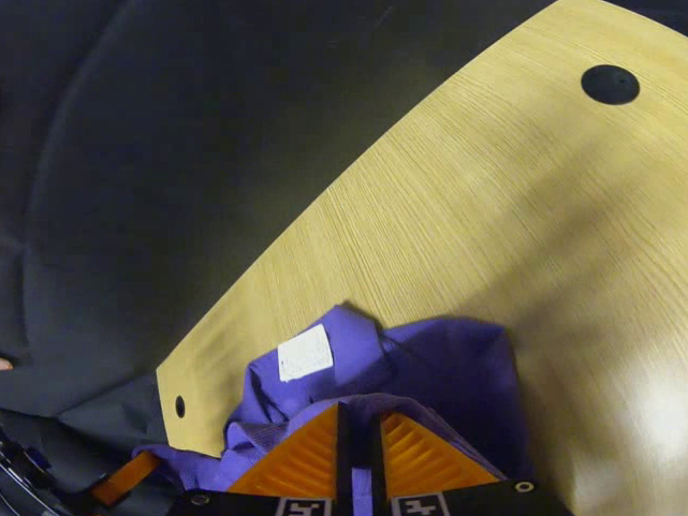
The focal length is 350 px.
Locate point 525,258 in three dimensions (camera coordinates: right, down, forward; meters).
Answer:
(0.136, 0.000, 0.234)

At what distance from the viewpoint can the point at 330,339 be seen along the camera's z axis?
0.33 m

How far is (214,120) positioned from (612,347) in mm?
357

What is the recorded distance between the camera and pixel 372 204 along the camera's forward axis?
0.36 m

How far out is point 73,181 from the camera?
0.753 feet

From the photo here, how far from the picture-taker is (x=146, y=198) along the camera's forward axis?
0.30 m

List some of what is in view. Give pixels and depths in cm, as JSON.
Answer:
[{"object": "desk", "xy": [619, 215], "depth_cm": 18.6}, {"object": "white neck tag", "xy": [306, 354], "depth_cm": 34.6}, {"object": "wall", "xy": [191, 97], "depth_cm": 22.5}]

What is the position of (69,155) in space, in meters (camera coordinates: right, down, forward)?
(-0.227, -0.096, 0.205)

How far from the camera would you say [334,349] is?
32.1 cm

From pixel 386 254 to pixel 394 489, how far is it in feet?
0.87

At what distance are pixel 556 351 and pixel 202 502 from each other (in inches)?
8.88

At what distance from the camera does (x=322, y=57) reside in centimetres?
24.3

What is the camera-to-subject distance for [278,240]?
0.47 metres

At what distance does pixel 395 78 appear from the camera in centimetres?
29.9

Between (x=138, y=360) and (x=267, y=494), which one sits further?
(x=138, y=360)

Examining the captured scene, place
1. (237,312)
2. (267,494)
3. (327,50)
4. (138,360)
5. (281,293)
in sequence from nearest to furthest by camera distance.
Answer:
(267,494) → (327,50) → (281,293) → (237,312) → (138,360)

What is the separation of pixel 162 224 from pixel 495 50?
17.04 inches

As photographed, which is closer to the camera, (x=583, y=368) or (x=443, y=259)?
(x=583, y=368)
